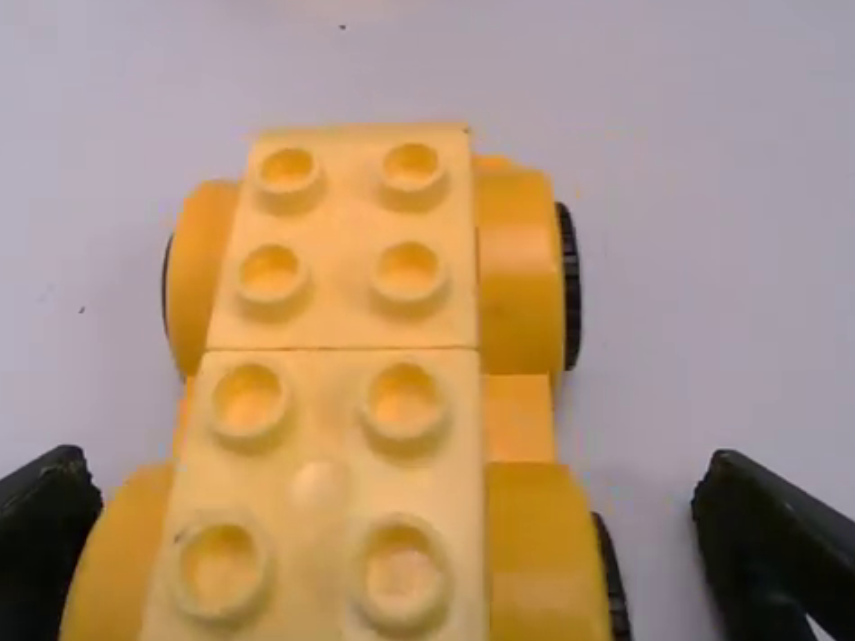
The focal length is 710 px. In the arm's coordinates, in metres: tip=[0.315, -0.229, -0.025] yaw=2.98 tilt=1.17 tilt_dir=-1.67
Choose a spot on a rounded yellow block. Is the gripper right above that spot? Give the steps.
Rounded yellow block: at (548, 578)
Going straight down, the gripper lands at: (393, 488)
Gap right in the image ≈ 0.018 m
Gap up in the image ≈ -0.016 m
Image right, in the arm's axes = (cos(yaw), sin(yaw)) = (cos(2.98), sin(2.98)) = (-0.987, 0.161)
Image up, in the arm's axes = (-sin(yaw), cos(yaw)) = (-0.161, -0.987)
Move = gap right · image right + gap up · image up = 0.018 · (-0.987, 0.161) + (-0.016) · (-0.161, -0.987) = (-0.015, 0.019) m
Target = tip + move = (0.315, -0.229) + (-0.015, 0.019) = (0.300, -0.210) m
Distance to move = √((-0.015)² + 0.019²) = 0.024 m
Lined up (within 0.02 m)? 0.024 ≥ 0.02, so no
